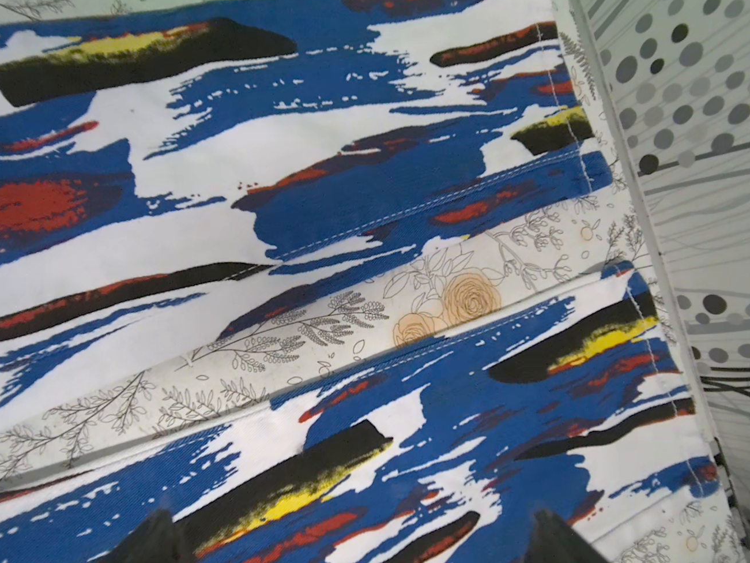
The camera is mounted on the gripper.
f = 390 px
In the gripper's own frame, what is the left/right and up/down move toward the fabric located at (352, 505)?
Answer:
left 0.001 m and down 0.095 m
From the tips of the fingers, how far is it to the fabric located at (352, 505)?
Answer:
0.125 m
